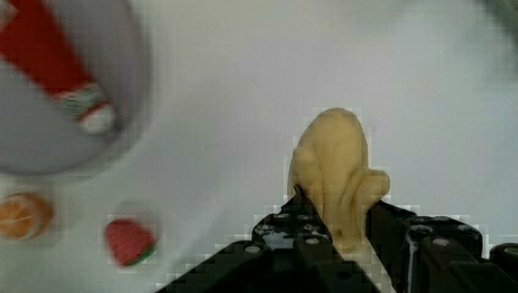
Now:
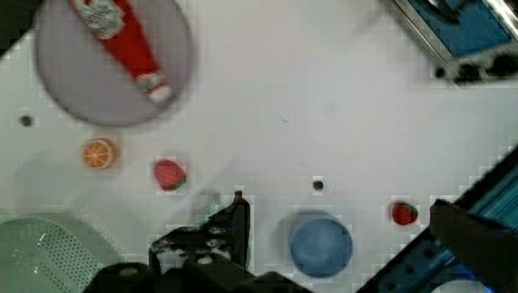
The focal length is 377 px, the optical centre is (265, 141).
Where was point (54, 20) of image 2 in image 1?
out of view
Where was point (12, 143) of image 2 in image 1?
out of view
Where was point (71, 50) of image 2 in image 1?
out of view
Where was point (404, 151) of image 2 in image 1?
out of view
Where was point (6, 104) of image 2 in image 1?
out of view
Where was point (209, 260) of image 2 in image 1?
on the gripper
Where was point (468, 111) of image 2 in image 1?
out of view
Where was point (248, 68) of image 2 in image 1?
out of view
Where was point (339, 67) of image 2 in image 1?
out of view
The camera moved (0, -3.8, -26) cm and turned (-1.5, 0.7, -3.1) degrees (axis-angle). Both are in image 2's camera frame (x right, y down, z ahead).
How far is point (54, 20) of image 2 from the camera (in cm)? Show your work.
In image 1: out of view, so can't triangulate
Depth ≈ 52.0 cm
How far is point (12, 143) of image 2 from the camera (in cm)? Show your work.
In image 1: out of view, so can't triangulate
Depth ≈ 56.3 cm
